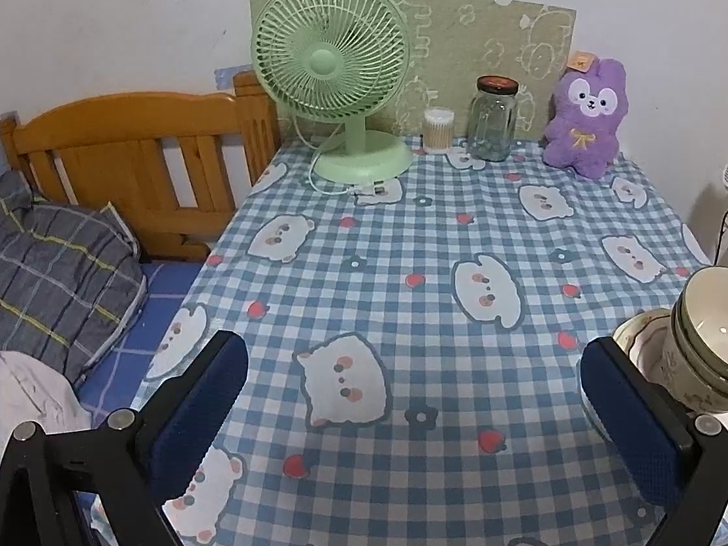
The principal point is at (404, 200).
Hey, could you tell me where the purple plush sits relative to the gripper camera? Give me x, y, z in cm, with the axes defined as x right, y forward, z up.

(31.0, 62.9, 20.7)

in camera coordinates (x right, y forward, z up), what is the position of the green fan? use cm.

(-10.3, 45.4, 21.9)

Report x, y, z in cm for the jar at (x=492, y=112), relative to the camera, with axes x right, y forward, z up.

(13.4, 64.5, 17.8)

